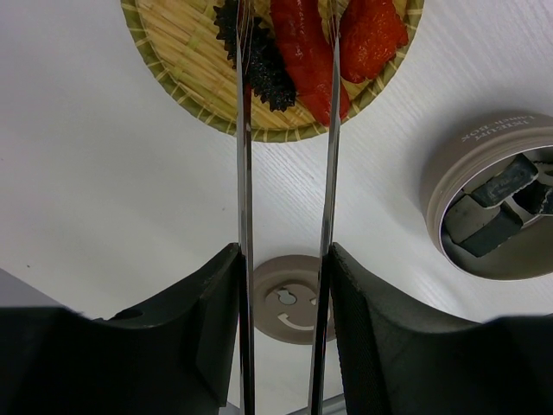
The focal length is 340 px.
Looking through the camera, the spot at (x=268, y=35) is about two hundred twelve millimetres away.
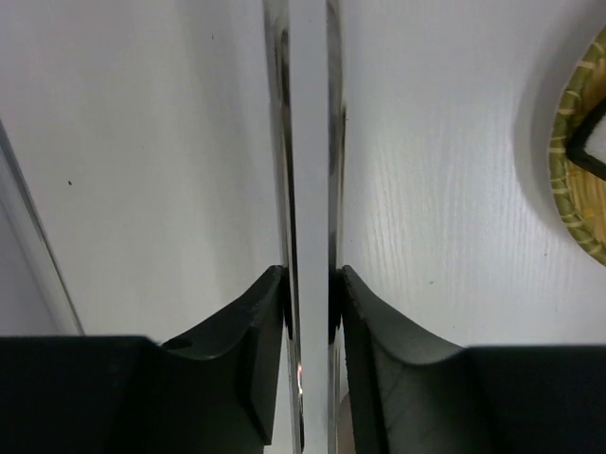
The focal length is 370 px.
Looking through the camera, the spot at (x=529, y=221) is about two hundred twenty-nine millimetres away.
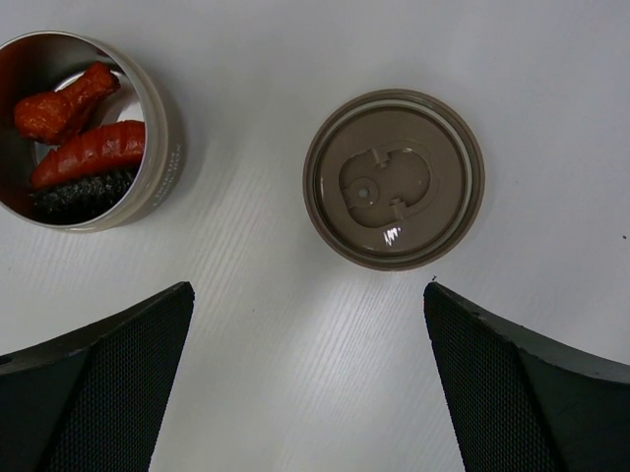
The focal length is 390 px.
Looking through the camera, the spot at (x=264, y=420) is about two hundred eighty-eight millimetres away.
